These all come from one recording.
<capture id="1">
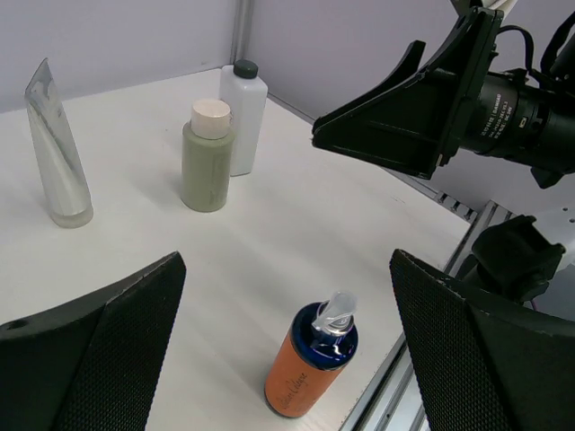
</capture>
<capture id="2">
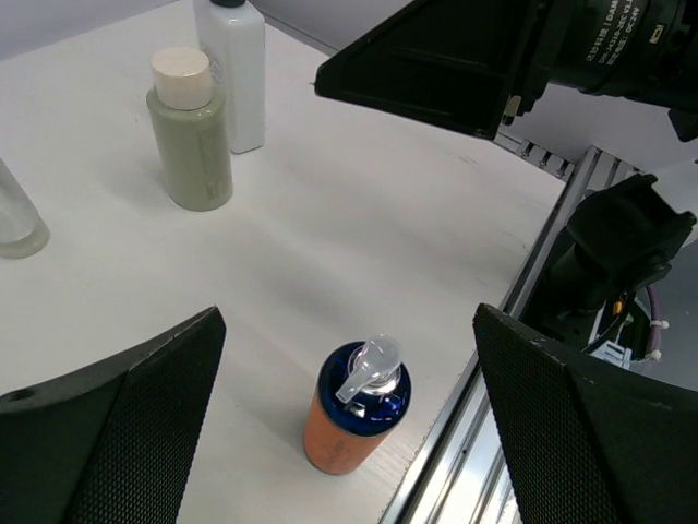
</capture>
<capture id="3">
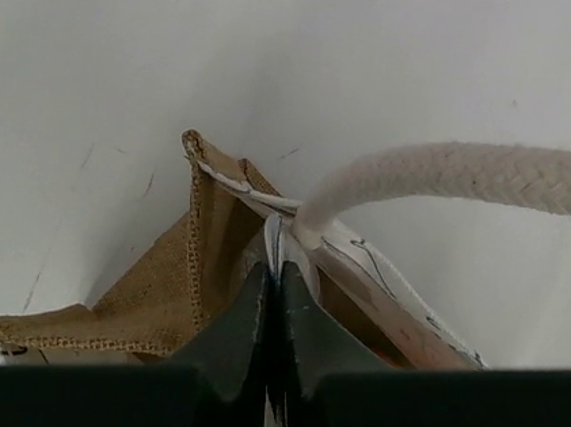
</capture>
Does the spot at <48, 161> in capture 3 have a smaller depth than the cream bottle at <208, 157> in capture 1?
yes

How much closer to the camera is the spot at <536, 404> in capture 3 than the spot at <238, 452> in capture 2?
12.0 inches

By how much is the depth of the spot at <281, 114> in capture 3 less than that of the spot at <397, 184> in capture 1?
14.7 inches

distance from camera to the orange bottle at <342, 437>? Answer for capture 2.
about 9.7 inches

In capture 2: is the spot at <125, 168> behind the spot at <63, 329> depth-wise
yes

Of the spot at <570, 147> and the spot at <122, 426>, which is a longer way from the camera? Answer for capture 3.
the spot at <570, 147>

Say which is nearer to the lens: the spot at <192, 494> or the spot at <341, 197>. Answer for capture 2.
the spot at <192, 494>

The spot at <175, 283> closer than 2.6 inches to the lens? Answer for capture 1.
no

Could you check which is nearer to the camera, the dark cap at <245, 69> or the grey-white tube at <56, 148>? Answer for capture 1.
the grey-white tube

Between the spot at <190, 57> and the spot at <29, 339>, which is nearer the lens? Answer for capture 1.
the spot at <29, 339>

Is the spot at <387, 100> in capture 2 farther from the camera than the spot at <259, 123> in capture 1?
no

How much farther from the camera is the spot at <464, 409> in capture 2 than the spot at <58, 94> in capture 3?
2.8 inches

